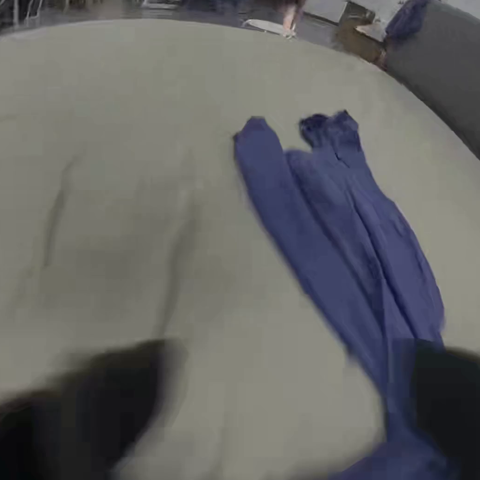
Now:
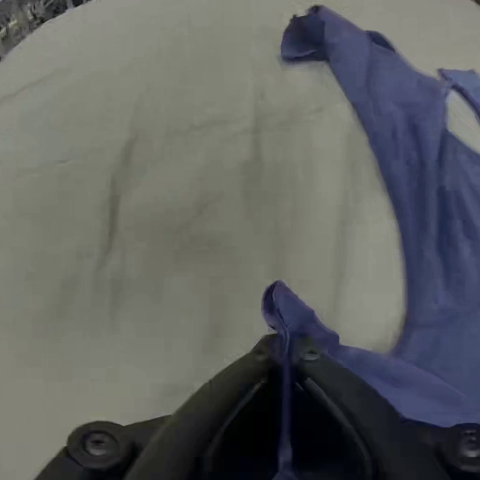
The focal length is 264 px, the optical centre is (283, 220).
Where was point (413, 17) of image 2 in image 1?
[297, 91]
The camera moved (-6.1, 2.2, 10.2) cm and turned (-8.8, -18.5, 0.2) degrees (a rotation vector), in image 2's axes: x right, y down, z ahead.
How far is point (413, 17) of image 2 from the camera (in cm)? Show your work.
In image 1: (297, 91)
Lens distortion: too large to triangulate
Estimated depth ~ 40.1 cm
